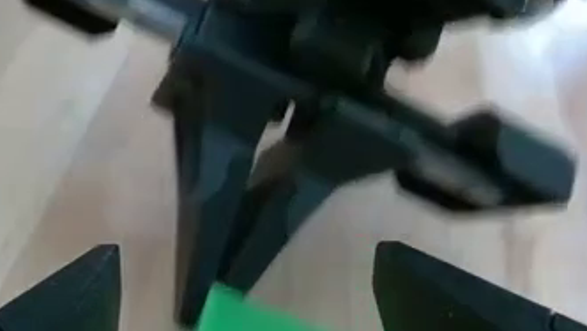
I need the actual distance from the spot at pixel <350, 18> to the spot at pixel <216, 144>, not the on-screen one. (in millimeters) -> 51 mm
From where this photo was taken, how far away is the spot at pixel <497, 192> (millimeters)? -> 198 mm
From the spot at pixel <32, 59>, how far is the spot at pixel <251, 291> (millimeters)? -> 147 mm
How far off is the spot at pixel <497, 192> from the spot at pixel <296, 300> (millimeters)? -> 78 mm
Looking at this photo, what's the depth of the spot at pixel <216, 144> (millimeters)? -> 160 mm
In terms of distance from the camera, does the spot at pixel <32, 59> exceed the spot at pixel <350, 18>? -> yes
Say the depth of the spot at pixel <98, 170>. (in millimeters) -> 222 mm
